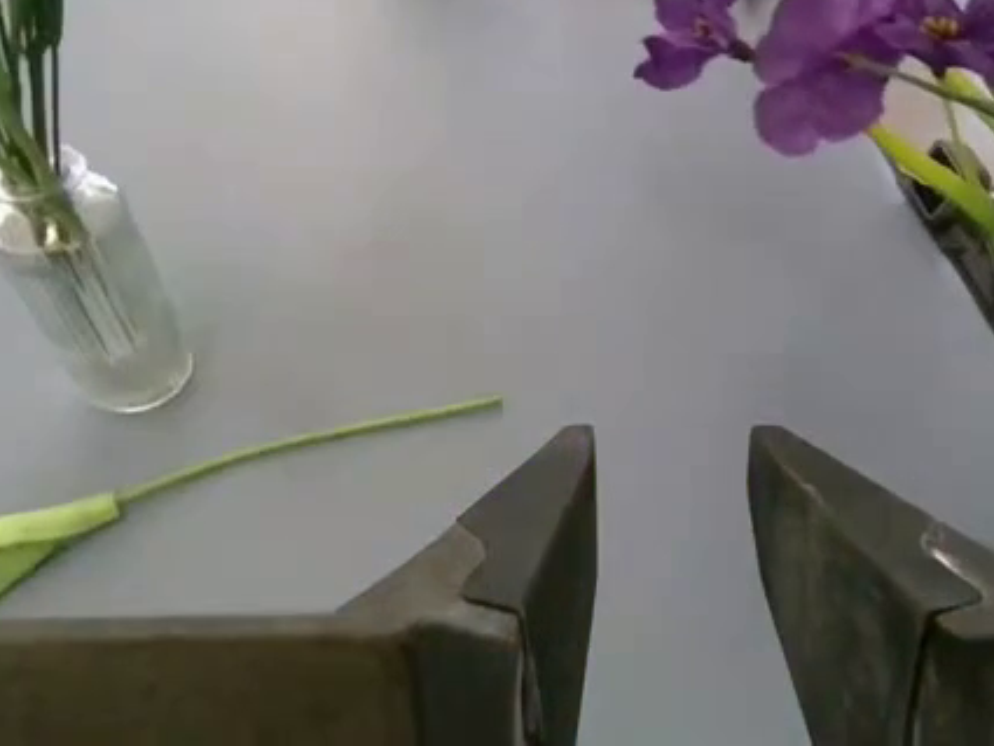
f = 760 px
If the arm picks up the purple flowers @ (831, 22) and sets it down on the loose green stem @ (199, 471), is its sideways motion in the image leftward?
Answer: Yes.
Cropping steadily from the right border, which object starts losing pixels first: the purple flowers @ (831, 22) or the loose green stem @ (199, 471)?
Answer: The purple flowers.
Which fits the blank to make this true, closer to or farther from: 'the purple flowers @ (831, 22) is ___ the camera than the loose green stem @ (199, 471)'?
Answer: Closer to.
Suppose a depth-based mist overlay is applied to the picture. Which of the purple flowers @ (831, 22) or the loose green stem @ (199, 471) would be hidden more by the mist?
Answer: The loose green stem.
